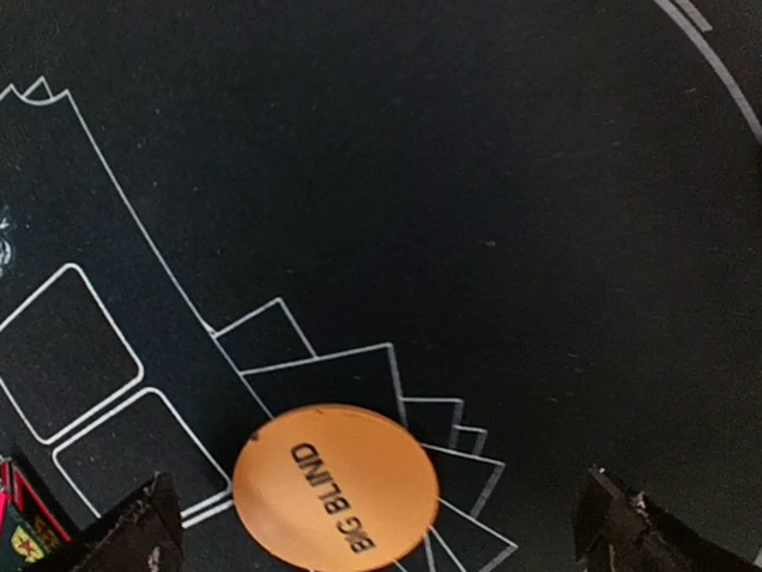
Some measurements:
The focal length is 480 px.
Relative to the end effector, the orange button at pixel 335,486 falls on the left.
